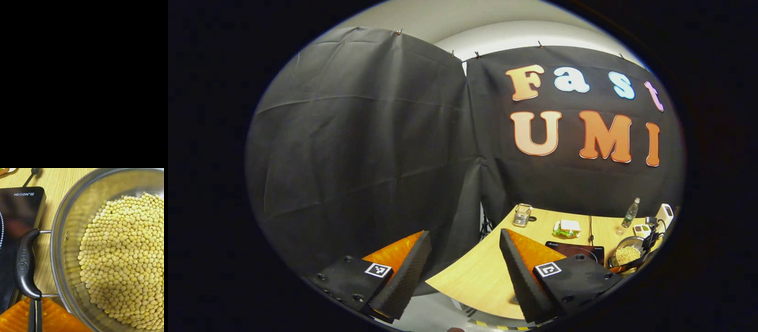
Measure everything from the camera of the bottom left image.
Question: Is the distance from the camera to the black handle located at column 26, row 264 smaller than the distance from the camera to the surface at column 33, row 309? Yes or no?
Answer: No

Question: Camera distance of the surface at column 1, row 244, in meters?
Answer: About 0.178 m from the camera.

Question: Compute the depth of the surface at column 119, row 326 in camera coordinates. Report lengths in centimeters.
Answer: It's about 16.5 cm away.

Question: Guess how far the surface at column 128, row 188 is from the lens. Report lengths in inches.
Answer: Close to 9.4 in.

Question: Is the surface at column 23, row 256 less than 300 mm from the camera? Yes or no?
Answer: Yes

